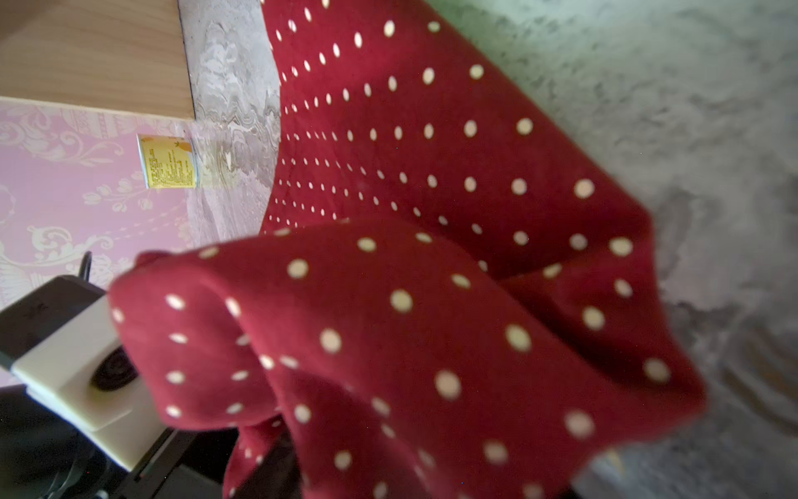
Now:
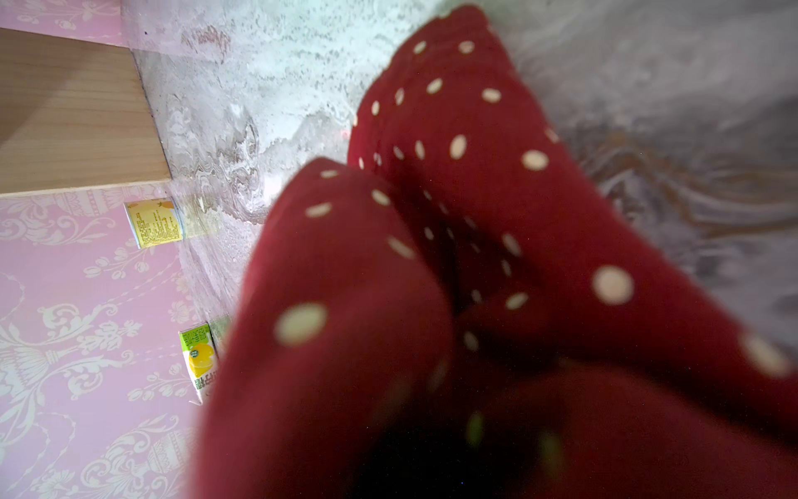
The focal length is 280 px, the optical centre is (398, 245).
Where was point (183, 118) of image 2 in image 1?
[226, 55]
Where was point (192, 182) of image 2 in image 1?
[221, 132]
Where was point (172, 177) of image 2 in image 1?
[196, 118]
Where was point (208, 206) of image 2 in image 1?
[237, 166]
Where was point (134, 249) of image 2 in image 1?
[139, 183]
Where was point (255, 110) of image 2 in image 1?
hidden
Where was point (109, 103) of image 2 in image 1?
[137, 16]
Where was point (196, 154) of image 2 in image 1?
[234, 102]
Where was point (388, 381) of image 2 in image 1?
moved
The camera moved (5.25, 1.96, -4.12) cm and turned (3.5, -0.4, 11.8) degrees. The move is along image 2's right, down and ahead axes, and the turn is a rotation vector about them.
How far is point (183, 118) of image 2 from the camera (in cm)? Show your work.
Same point in image 1: (226, 55)
Lens distortion: small, but non-square pixels can throw off triangulation
Depth ~ 31.6 cm
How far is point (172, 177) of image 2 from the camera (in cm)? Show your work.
Same point in image 1: (196, 118)
Lens distortion: small, but non-square pixels can throw off triangulation
Depth ~ 45.2 cm
